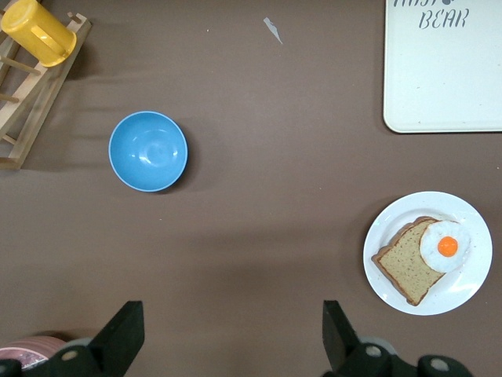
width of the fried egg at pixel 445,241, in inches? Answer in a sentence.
The true width of the fried egg at pixel 445,241 is 3.4 in.
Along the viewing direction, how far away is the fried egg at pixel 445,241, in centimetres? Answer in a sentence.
The distance between the lens and the fried egg at pixel 445,241 is 51.9 cm.
